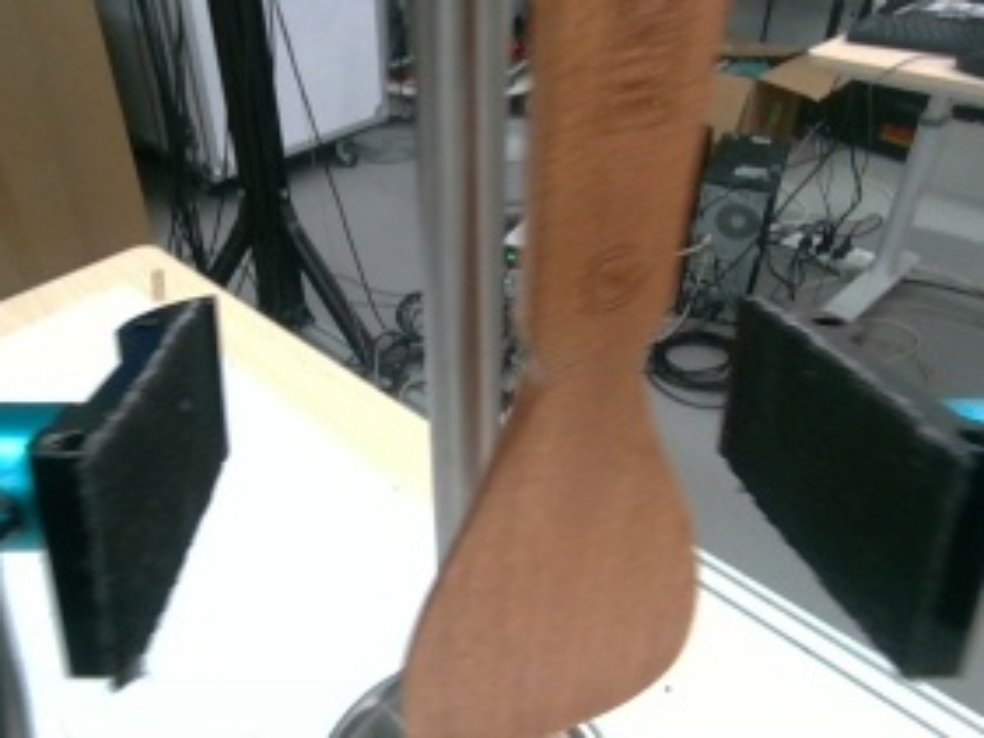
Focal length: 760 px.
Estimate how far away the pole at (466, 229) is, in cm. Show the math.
Physical span ≈ 1.8 cm
Edges: (421, 229), (502, 229)
Apparent span = 502 - 421 = 81 px
Depth = focal length · physical span / apparent span = 760 · 1.8 / 81 = 16.9 cm
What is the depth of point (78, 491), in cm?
6.7
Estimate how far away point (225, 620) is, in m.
0.434
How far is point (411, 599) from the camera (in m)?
0.438
